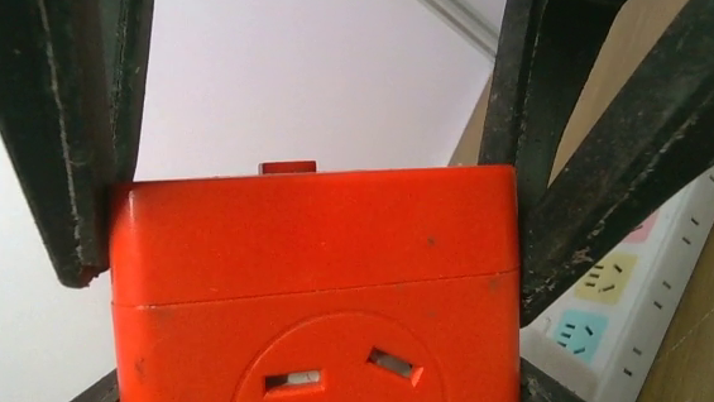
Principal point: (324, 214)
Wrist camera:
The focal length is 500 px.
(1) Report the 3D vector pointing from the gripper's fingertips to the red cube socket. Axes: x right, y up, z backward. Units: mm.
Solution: (-2, 20, 31)
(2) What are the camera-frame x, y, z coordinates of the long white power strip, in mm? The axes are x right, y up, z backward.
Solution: (155, -72, -279)
